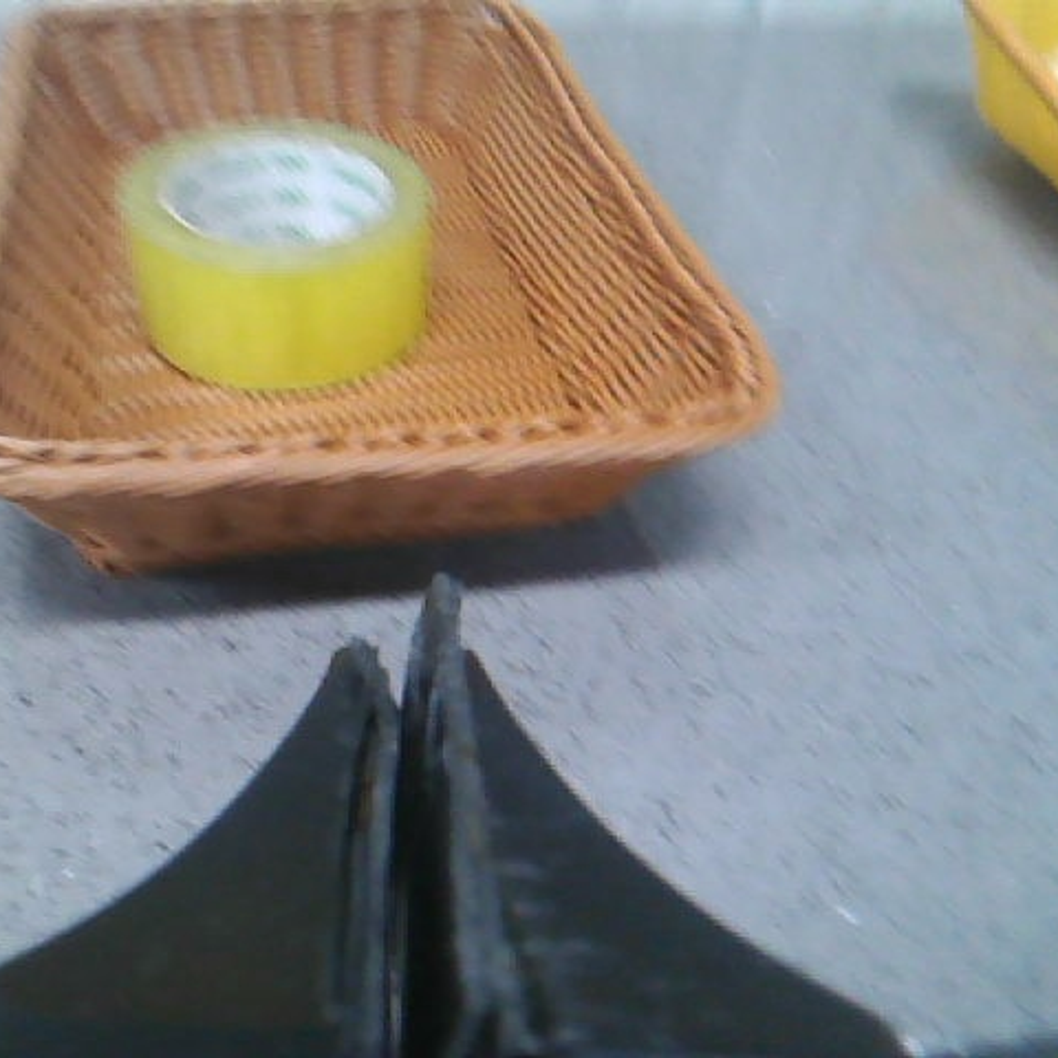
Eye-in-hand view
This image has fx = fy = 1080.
- Where should a robot be, left or right of the tape, to push it away from the side edge of the picture it's nearest?
= left
- Suppose the lens faces south horizontally: is the tape more to the west or east of the image centre?
= east
